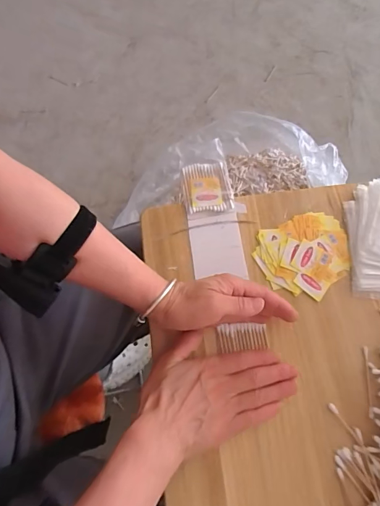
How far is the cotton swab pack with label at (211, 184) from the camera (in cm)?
47.7
